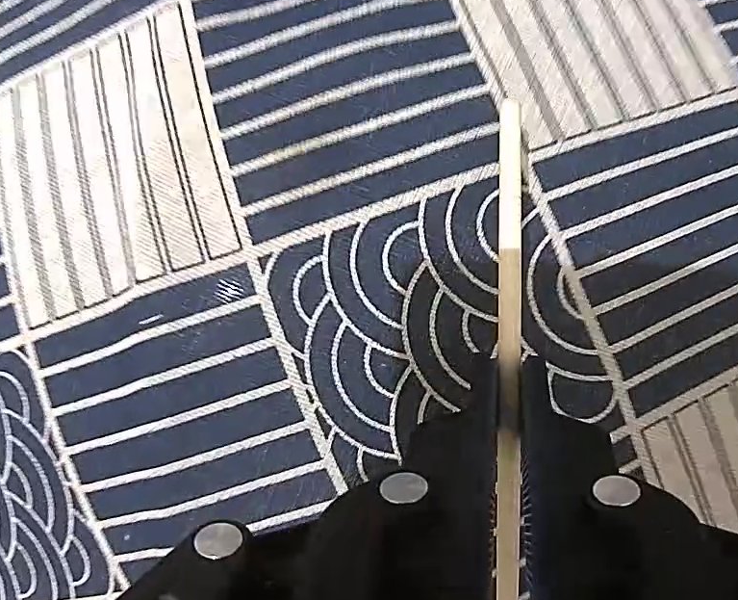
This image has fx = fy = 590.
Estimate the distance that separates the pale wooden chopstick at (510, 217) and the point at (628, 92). 5 cm
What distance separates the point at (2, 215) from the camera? 15 cm
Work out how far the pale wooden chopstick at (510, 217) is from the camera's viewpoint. 13 cm
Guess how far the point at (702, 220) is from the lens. 14 cm
